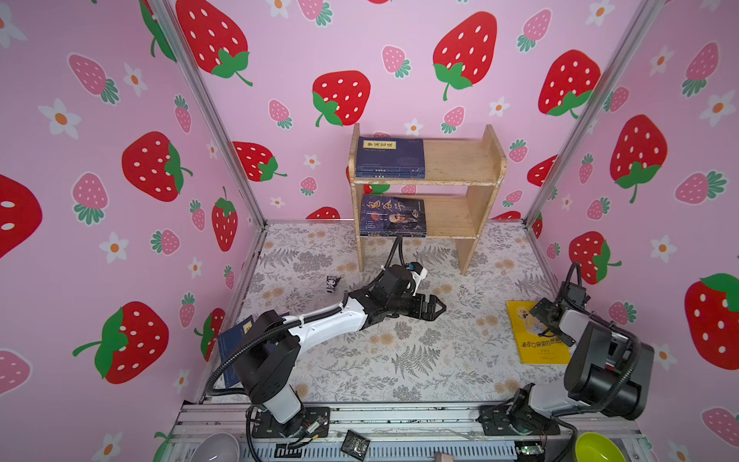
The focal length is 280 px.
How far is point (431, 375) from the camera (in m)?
0.84
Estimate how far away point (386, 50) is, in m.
0.79
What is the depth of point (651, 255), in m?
0.70
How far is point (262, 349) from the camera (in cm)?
48.2
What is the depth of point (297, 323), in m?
0.49
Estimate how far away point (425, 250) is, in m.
1.15
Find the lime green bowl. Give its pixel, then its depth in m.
(590, 446), 0.710 m
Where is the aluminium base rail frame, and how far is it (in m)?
(447, 431), 0.745 m
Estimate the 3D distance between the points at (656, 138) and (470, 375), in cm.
78.4
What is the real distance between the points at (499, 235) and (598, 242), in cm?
36.7
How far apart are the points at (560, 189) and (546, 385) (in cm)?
77.9
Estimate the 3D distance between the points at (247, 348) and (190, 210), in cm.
60.6
